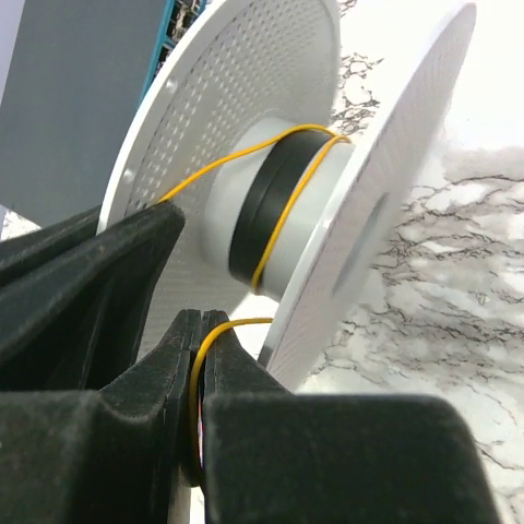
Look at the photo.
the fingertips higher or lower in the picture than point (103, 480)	higher
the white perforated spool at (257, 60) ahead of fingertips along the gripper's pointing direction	8 centimetres
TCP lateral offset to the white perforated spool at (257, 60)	2 centimetres right
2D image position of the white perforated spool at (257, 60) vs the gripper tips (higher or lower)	higher
